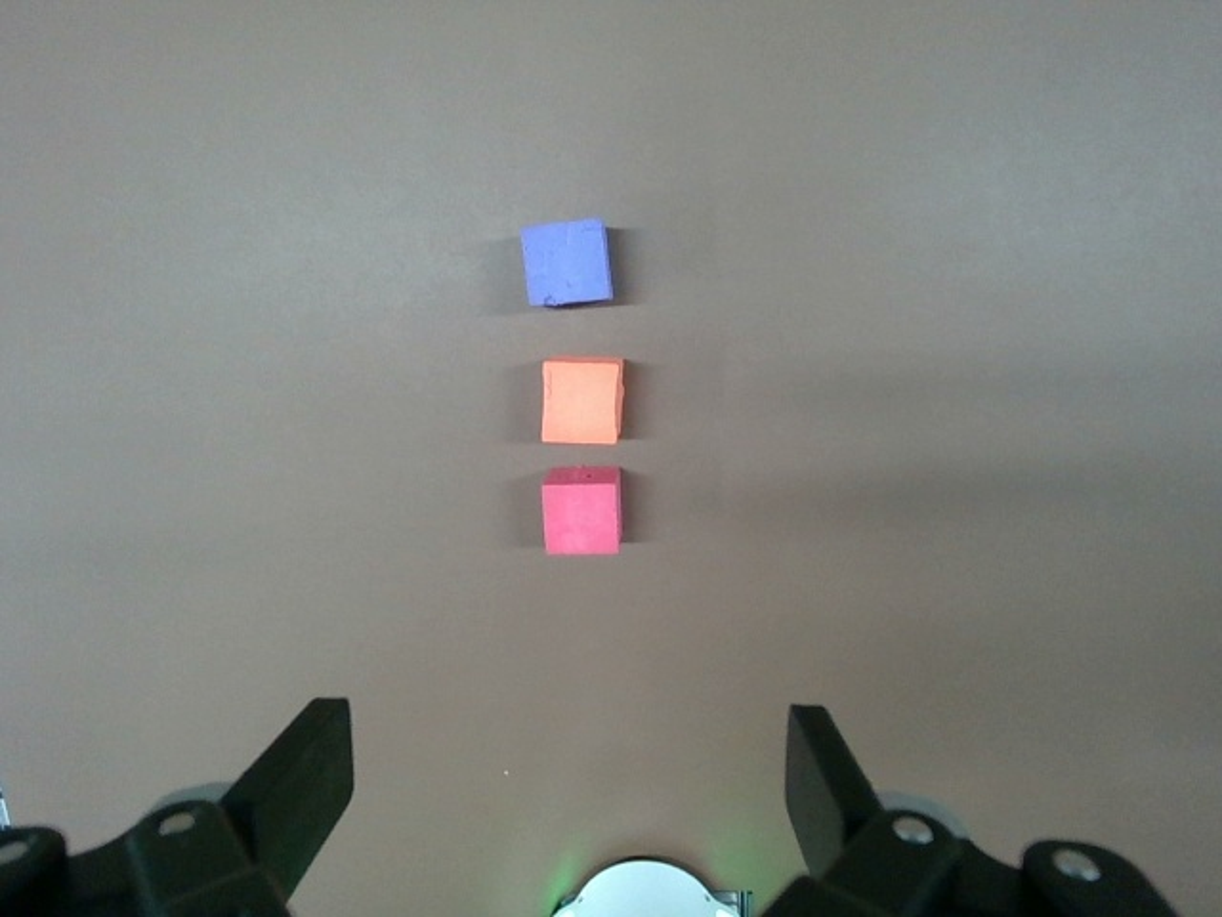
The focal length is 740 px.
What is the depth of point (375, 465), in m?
0.660
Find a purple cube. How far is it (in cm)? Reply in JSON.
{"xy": [569, 264], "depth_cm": 55.6}
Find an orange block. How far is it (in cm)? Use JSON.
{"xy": [581, 402], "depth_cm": 57.9}
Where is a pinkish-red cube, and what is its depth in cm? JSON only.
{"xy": [581, 511], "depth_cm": 59.8}
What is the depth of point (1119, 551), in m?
0.641
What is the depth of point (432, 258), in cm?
61.8
